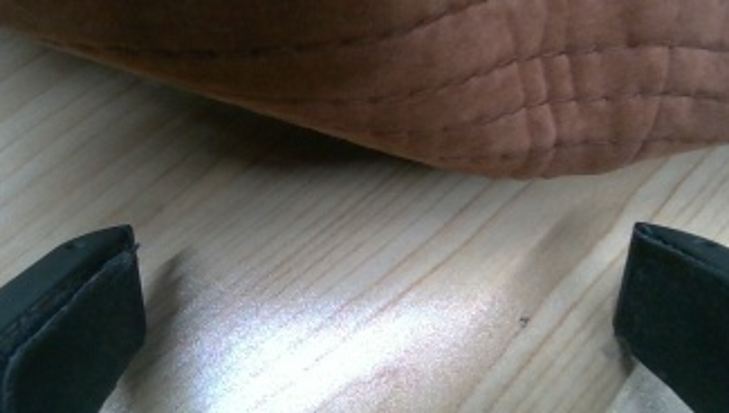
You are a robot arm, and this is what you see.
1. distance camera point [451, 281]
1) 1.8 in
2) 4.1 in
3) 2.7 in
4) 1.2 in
2
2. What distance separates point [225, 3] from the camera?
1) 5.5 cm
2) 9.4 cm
1
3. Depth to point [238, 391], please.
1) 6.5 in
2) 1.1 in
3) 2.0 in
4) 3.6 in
4
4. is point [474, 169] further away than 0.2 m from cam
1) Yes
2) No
2
